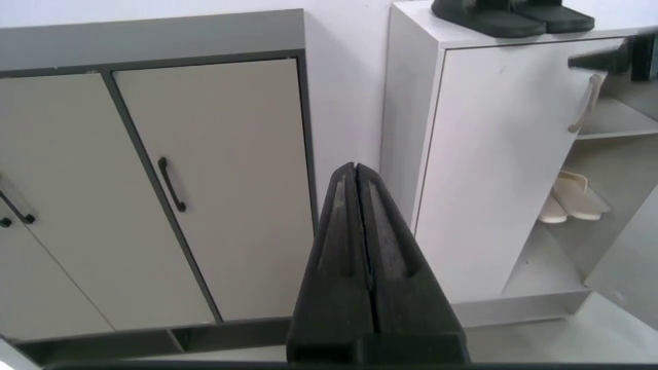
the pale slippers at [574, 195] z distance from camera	31.3 in
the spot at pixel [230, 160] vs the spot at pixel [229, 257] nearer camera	the spot at pixel [230, 160]
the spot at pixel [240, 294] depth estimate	30.0 in
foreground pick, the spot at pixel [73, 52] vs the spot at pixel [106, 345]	the spot at pixel [73, 52]
